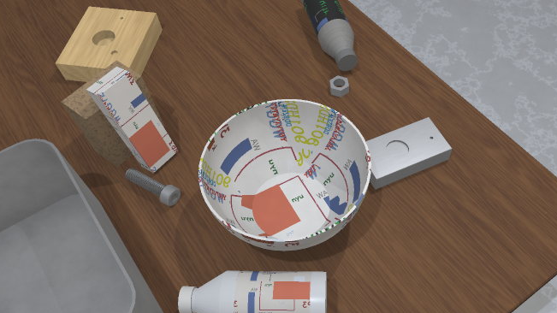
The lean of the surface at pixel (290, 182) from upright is 90 deg.
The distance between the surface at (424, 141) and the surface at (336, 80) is 0.165 meters.
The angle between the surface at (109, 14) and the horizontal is 0 deg.
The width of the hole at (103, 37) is 0.033 meters.
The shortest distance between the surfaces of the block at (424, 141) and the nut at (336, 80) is 0.101 meters.
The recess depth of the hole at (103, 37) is 0.015 meters.
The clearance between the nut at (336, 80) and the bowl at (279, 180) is 0.111 meters.
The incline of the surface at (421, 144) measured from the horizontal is 0 deg.
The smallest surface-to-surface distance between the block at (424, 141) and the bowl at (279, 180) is 0.030 meters.
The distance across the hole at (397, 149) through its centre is 0.029 meters.
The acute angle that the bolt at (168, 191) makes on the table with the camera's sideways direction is 33 deg.
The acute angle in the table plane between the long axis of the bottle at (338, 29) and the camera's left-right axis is 76 deg.
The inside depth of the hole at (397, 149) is 0.003 meters.
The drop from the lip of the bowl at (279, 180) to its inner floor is 0.089 meters.
